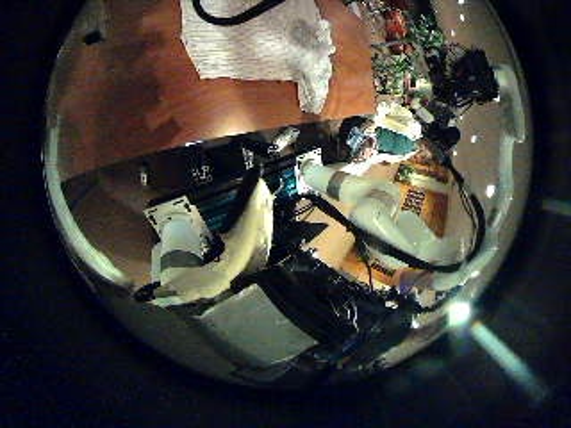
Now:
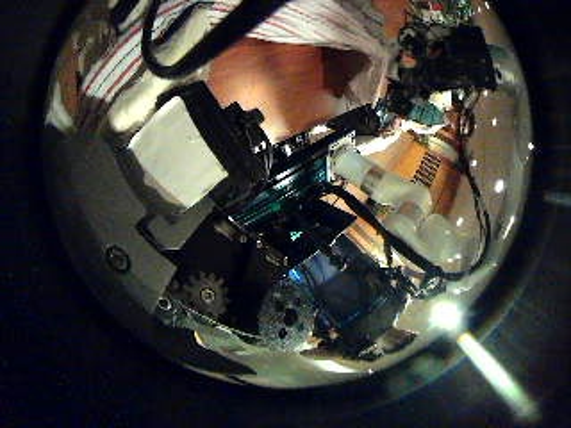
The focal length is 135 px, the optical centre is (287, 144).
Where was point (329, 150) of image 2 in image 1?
[296, 161]
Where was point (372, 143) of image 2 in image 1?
[343, 167]
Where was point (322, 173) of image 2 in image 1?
[291, 184]
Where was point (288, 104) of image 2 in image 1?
[257, 104]
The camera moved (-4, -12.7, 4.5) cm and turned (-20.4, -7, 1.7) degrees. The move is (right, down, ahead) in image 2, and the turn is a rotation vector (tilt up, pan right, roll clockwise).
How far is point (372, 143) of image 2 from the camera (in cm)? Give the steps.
In image 1: (343, 167)
Lens distortion: too large to triangulate
Depth by eye ≈ 73.7 cm
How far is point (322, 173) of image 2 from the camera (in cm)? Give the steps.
In image 1: (291, 184)
Lens distortion: small
With the camera's turn undone = (291, 184) rotated by (20.4, 7, -1.7) degrees = (308, 135)
Disparity in y = 135 − 173 = -38 px
Pixels from centre = 135 − 144 = -9 px
Depth = (focal length × move down − pixels from centre × move ahead) / disparity = (135 × (-12.7) − (-9) × 4.5) / (-38) = (-1714.5 − (-40.5)) / (-38) = -1674 / (-38) = 44.1 cm
